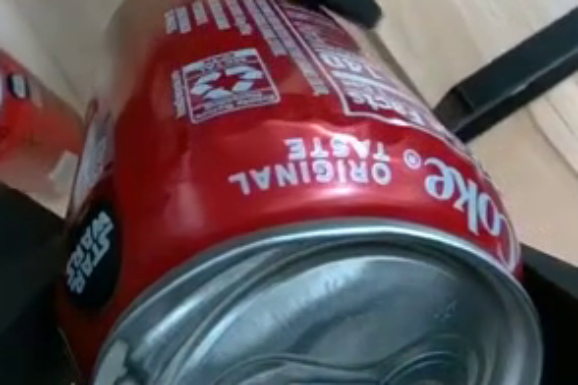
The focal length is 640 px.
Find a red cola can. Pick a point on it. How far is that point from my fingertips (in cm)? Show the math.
Where the fingertips would meet: at (298, 269), depth ≈ 10.9 cm
Red cola can: at (299, 319), depth ≈ 7.1 cm
Ahead = object depth - fingertip depth = 7.1 - 10.9 = -3.8 cm
Right of the fingertips ≈ -0.4 cm
Down from the fingertips ≈ -0.1 cm
Total distance = √(ahead² + right² + down²) = √((-3.8)² + (-0.4)² + (-0.1)²) = 3.8 cm
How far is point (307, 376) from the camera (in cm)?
7.5
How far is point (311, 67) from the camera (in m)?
0.09
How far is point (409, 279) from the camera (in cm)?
7.2
